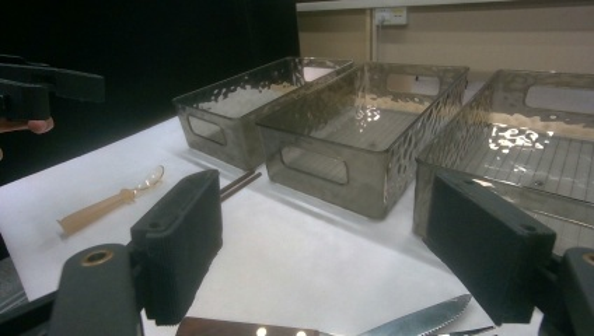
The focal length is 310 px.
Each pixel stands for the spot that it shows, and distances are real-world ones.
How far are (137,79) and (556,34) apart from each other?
1308mm

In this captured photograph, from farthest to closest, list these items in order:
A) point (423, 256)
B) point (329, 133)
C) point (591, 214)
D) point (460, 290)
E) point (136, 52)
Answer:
point (136, 52)
point (329, 133)
point (423, 256)
point (460, 290)
point (591, 214)

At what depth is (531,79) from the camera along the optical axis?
1.192ft

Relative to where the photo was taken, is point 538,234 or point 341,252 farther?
point 341,252

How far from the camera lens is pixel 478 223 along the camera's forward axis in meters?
0.070

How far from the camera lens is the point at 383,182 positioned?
26.1cm

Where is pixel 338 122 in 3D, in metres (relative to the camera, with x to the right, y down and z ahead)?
(0.065, -0.071, 0.467)

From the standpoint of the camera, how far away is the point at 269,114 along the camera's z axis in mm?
346

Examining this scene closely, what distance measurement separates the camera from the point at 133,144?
51.5 cm

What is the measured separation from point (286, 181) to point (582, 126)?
35.0cm

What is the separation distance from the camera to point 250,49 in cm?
112.0

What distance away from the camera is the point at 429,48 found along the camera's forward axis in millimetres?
1275

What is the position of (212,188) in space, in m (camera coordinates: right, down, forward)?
(-0.026, 0.006, 0.093)

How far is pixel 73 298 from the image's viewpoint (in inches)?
2.07

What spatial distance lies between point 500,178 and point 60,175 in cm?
58.6

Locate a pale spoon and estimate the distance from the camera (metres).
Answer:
(111, 202), 0.369 metres

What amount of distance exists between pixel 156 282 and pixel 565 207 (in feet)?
0.702

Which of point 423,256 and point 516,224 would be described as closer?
point 516,224

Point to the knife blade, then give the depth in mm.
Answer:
(412,318), 198 mm
